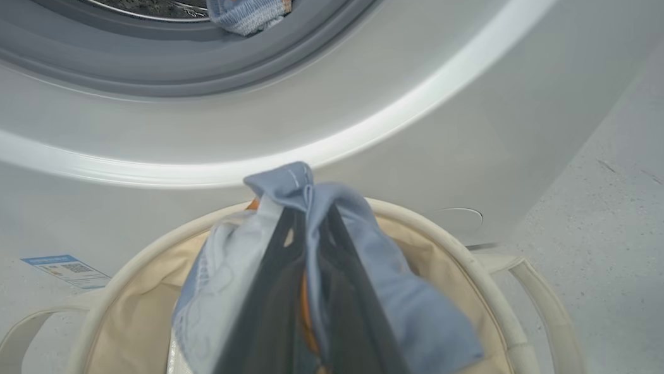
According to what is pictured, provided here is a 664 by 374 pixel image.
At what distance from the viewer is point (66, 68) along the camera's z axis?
19.4 centimetres

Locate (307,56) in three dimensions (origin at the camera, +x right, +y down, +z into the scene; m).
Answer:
(-0.015, -0.082, 0.193)

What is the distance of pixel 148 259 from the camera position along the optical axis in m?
0.262

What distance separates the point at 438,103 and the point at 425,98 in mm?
14

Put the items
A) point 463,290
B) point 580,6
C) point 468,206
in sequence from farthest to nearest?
point 468,206
point 463,290
point 580,6

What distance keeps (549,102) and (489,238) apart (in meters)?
0.228

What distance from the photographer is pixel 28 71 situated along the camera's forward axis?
181mm

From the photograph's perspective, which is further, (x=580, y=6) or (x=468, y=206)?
(x=468, y=206)

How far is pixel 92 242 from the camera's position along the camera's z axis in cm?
31.6

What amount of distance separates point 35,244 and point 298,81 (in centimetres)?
33.8

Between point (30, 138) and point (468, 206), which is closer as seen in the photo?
point (30, 138)

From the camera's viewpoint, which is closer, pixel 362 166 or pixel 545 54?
pixel 545 54

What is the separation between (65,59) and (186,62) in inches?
3.04

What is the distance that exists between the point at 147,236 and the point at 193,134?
148mm

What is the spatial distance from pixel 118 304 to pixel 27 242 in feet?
0.515

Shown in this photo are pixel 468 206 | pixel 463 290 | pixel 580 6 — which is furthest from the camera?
pixel 468 206

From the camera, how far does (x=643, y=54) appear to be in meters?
0.190

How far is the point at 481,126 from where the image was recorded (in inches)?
9.03

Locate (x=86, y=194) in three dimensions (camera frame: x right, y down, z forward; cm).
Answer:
(-20.8, 0.7, 25.3)

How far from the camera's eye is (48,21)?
0.194 metres

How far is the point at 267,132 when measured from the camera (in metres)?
0.240

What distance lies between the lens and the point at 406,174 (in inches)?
10.48

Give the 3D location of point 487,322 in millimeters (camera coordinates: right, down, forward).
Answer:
(99, 86, 202)
